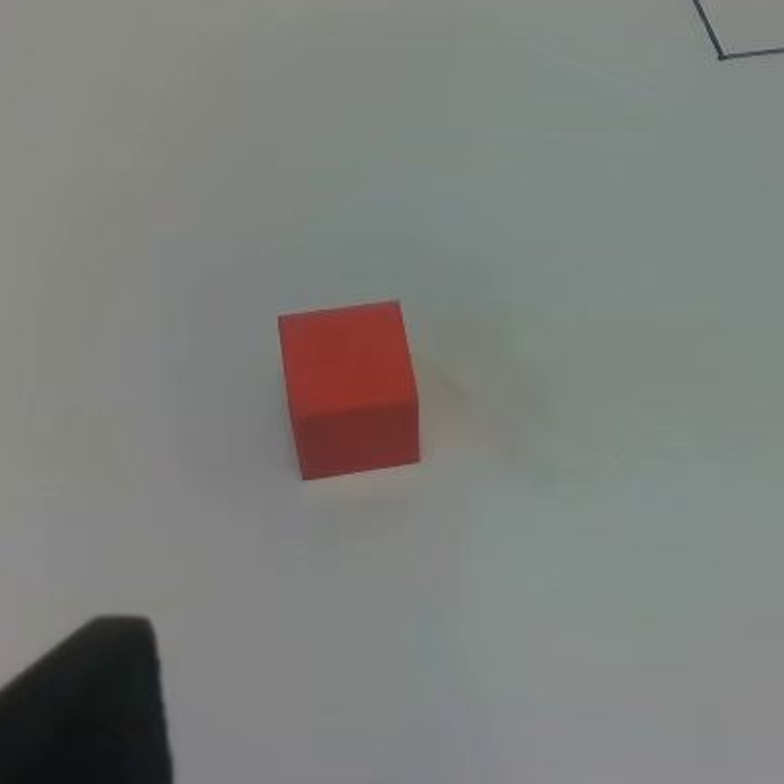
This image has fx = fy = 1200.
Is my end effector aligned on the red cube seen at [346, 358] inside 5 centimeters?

no

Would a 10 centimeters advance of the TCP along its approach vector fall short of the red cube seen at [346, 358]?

yes

